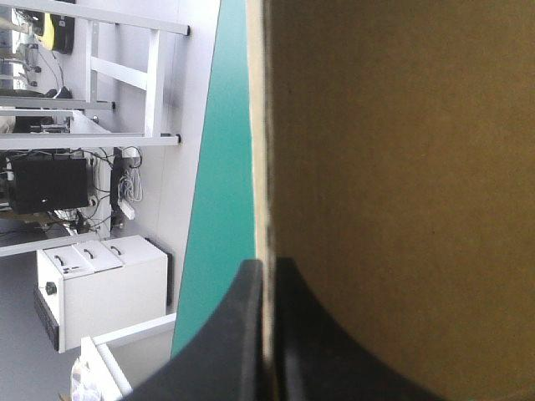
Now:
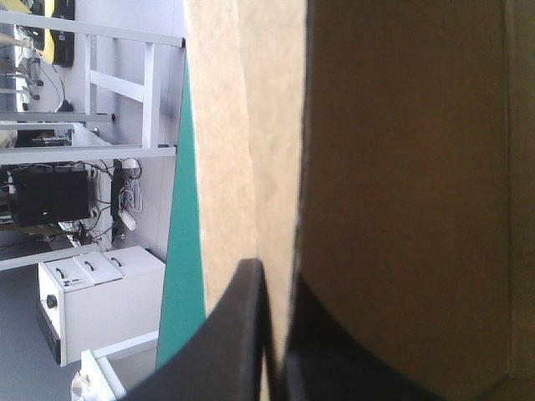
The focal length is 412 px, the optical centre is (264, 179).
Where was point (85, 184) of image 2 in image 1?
[84, 172]
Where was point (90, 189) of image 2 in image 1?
[89, 177]
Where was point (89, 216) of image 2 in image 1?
[87, 205]
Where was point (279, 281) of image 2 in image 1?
moved
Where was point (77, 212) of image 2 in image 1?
[76, 200]
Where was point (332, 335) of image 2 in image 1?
on the gripper
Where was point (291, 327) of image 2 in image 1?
on the gripper
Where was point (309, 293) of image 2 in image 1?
on the gripper
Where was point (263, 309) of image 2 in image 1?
on the gripper
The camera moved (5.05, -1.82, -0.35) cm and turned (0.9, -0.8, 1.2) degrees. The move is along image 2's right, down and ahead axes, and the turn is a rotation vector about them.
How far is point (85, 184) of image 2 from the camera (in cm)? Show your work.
In image 1: (84, 172)
Lens distortion: small
Without the rotation = (84, 172) rotated by (-0.9, 0.8, -1.2) degrees = (91, 182)
Parallax in x = 91 - 85 = 6 px, too small to triangulate
Estimated depth: about 334.0 cm
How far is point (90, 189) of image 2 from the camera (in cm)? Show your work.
In image 1: (89, 177)
Lens distortion: small
Without the rotation = (89, 177) rotated by (-0.9, 0.8, -1.2) degrees = (96, 187)
Parallax in x = 96 - 90 = 6 px, too small to triangulate
Estimated depth: about 336.6 cm
